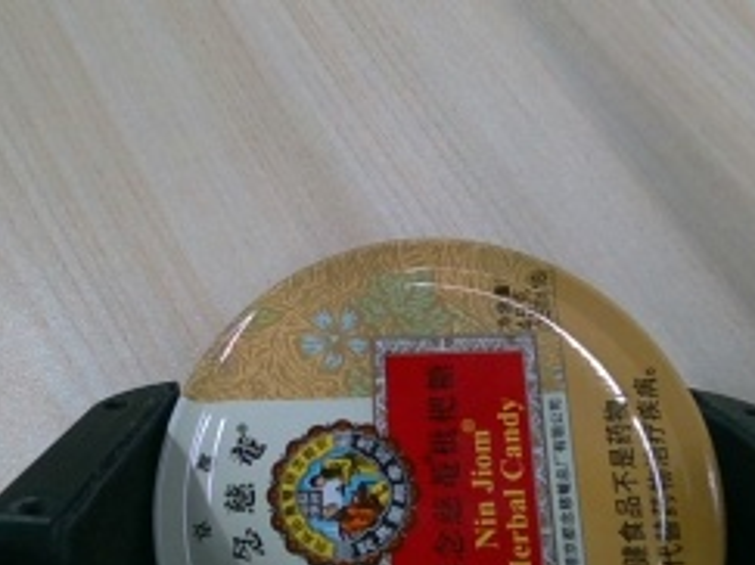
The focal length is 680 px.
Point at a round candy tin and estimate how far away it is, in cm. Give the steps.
Pixel: (442, 519)
Edge pixels: (160, 490), (716, 490)
Size in the image = 716 - 160 = 556 px
Actual size ≈ 5.9 cm
Distance = focal length · actual size / size in the image = 680 · 5.9 / 556 = 7.2 cm
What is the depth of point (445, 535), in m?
0.074
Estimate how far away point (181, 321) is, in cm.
11.6
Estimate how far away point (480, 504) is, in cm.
7.4
